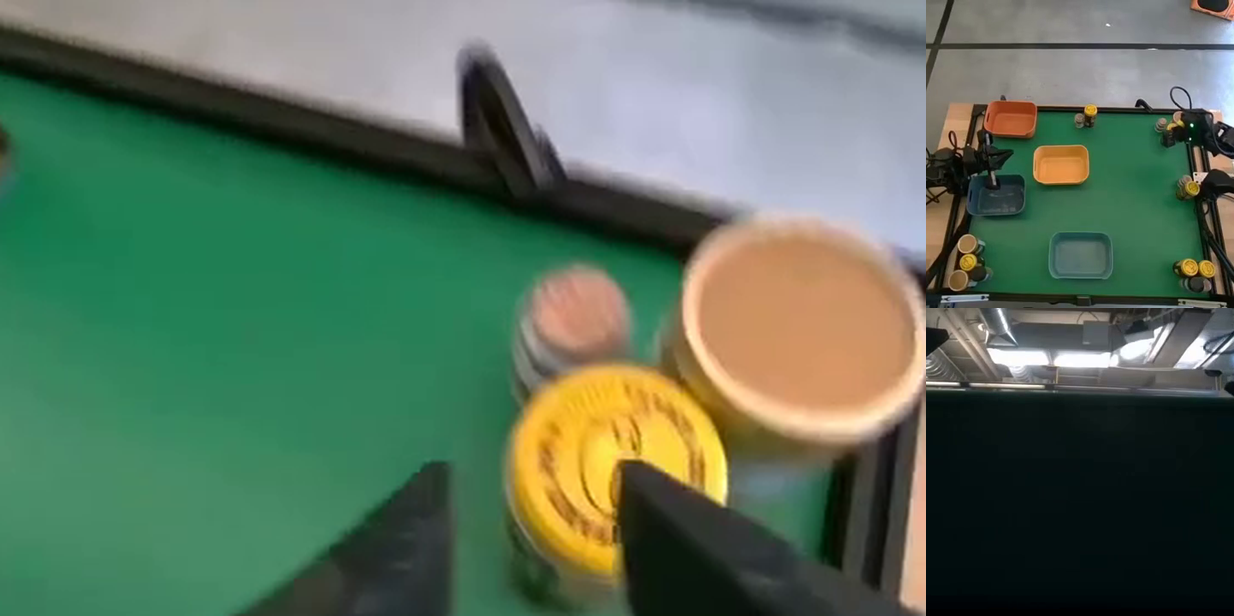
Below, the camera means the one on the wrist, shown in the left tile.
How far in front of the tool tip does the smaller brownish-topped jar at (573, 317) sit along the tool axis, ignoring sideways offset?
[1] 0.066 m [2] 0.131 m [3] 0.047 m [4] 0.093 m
2

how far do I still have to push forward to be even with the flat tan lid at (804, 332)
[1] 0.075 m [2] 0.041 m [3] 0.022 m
1

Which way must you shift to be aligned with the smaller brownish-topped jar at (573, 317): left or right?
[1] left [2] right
2

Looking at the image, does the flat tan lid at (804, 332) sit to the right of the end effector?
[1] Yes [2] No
1

